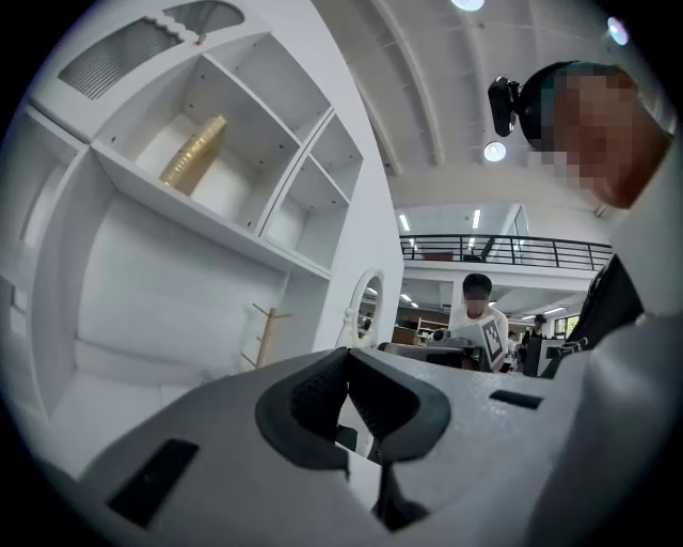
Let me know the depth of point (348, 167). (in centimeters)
Estimated at 72.5 cm.

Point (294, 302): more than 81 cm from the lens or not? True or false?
False

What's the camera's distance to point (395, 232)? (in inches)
The camera is 78.1 in from point (395, 232).

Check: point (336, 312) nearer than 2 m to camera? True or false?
True

